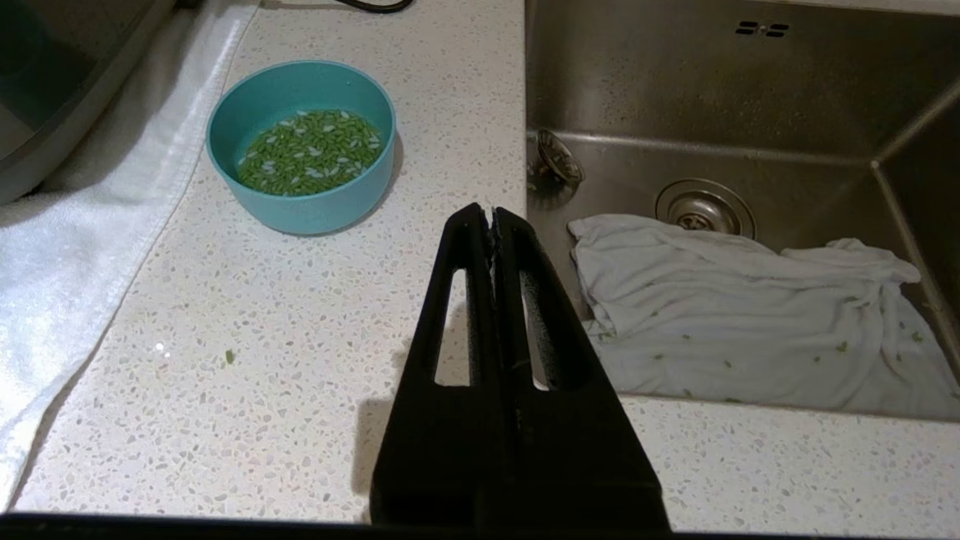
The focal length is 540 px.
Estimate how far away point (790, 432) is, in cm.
29.4
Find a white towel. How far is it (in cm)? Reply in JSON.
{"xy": [27, 279], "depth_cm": 32.2}
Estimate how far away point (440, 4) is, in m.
0.458
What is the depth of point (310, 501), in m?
0.273
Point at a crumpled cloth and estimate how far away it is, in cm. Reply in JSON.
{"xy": [753, 312], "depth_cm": 55.7}
